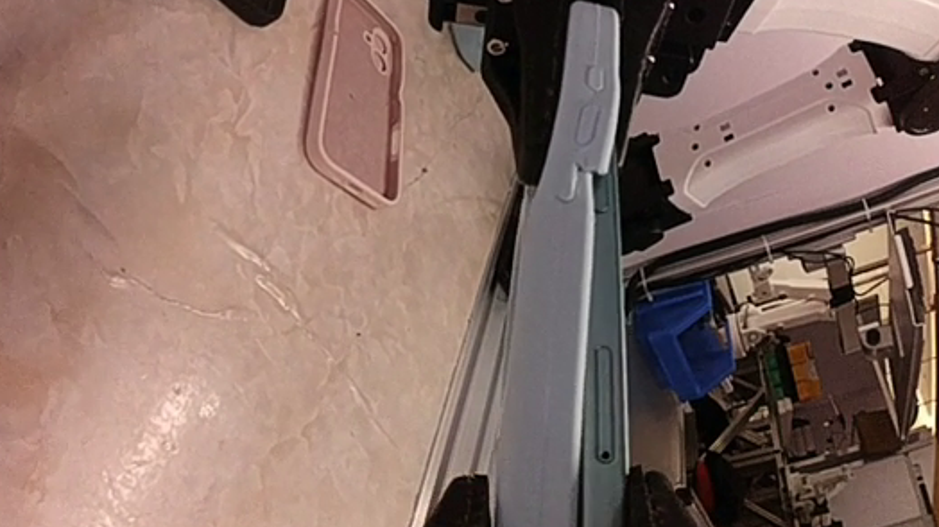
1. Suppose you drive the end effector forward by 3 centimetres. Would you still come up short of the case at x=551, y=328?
No.
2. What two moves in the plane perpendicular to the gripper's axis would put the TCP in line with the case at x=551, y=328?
0.1 centimetres left, 2.5 centimetres up.
